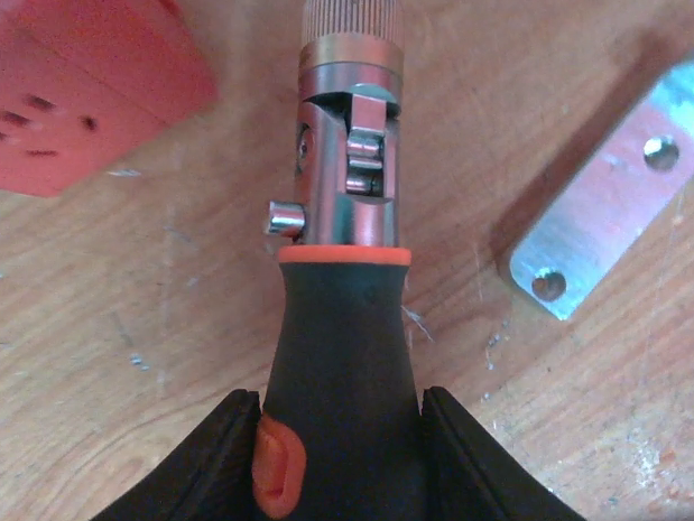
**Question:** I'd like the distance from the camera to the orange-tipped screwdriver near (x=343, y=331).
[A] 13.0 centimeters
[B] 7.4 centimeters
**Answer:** [B] 7.4 centimeters

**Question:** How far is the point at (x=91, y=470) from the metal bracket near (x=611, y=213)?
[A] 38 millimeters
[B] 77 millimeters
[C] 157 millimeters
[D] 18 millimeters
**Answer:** [C] 157 millimeters

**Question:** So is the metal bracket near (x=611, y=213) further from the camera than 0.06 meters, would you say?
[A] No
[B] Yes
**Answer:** [B] Yes

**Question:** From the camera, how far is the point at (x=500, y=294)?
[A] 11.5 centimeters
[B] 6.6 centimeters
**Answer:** [A] 11.5 centimeters

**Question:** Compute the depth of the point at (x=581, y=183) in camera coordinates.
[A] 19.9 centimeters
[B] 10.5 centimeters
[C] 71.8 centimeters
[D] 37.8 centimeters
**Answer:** [B] 10.5 centimeters

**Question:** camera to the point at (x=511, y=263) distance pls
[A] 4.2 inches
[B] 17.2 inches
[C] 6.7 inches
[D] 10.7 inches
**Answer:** [A] 4.2 inches

